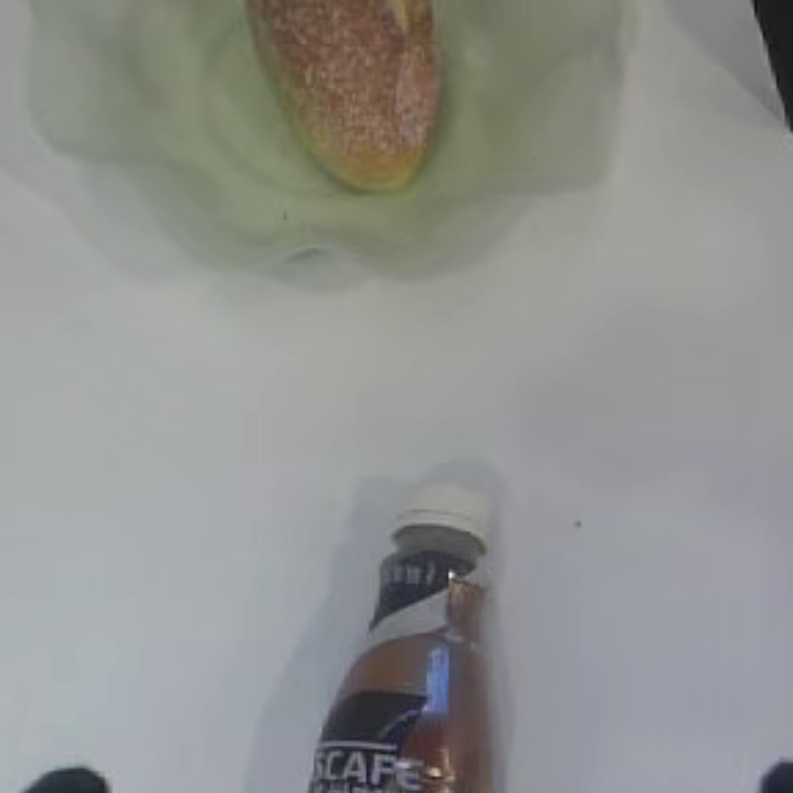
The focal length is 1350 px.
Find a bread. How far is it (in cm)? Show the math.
Pixel: (340, 20)
Endpoints: (259, 60), (434, 42)
Span in the image = √((434 − 259)² + (60 − 42)²) = 176 px
Physical span ≈ 6.5 cm
Depth = focal length × physical span ÷ span in the image = 1350 × 6.5 ÷ 176 = 49.9 cm
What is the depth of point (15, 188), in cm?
51.8
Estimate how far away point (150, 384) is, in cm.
50.0
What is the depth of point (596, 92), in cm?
49.7
